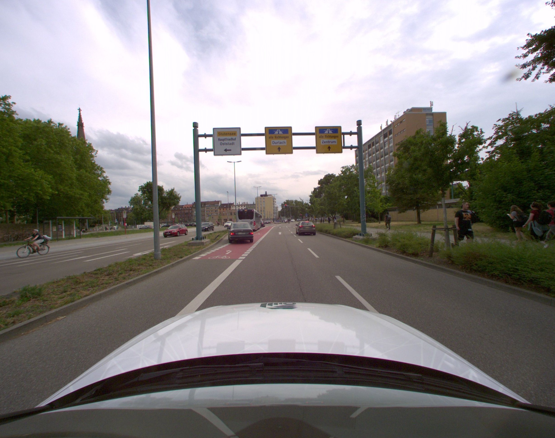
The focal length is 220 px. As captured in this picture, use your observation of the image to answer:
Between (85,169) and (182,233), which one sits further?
(85,169)

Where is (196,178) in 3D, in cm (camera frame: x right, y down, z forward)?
(-510, -249, 1376)

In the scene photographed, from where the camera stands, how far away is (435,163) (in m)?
6.96

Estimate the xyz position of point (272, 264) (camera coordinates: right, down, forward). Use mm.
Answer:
(-191, 1569, 7677)

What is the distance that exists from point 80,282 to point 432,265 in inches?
375

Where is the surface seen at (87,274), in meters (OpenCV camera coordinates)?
(-5.41, 1.56, 6.18)

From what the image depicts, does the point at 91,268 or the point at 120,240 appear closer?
the point at 91,268

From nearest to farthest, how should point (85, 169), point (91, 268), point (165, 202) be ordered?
point (91, 268), point (85, 169), point (165, 202)

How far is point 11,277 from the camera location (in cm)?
730

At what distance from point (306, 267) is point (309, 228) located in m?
14.6

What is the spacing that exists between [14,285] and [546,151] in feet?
87.0

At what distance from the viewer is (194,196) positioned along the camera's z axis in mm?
13764

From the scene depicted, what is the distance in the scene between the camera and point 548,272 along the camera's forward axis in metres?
3.93

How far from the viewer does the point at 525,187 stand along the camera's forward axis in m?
12.6

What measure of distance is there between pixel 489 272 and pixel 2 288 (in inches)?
484

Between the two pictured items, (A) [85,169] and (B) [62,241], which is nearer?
(B) [62,241]

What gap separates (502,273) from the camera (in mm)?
5158

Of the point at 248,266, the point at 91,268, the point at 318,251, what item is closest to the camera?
the point at 248,266

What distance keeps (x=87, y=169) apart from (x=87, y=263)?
1636 inches

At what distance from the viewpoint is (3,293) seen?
17.3ft

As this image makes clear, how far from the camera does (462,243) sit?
628 centimetres

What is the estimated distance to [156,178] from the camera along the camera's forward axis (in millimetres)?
8724

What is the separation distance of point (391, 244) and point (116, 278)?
11192mm
